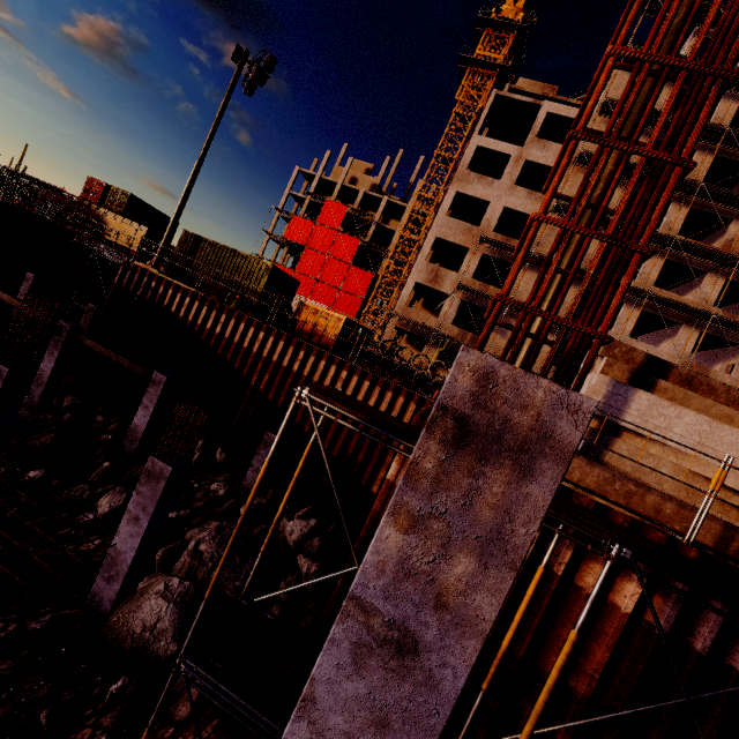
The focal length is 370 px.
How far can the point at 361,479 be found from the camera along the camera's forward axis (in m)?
14.4

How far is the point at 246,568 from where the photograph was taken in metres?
9.29

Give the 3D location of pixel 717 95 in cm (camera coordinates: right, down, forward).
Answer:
(147, -116, 156)

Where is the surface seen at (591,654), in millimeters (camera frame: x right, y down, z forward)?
(3245, 4155, 5395)

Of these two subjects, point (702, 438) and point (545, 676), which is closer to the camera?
point (545, 676)

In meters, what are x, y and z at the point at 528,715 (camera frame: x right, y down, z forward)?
(2.35, 5.11, 5.46)

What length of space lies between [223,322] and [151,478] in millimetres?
9504

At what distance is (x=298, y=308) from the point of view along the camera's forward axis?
18109 mm

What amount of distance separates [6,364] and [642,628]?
13.6 m

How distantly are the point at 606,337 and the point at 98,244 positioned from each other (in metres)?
32.4

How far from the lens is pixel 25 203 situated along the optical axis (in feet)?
101

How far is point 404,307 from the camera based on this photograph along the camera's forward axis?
30406 mm

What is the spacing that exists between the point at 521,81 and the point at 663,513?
149 ft

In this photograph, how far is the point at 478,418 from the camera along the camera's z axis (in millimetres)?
1624

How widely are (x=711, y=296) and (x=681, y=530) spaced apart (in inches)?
1104

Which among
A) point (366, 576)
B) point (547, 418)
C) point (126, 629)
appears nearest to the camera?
point (547, 418)

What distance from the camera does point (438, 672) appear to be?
5.24 feet

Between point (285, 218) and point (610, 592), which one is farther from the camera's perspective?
point (285, 218)

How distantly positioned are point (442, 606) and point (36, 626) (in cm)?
995

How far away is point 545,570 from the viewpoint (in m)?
5.59

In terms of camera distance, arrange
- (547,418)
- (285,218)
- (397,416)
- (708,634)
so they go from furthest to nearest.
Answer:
(285,218) > (397,416) > (708,634) > (547,418)

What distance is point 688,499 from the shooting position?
8.14 meters
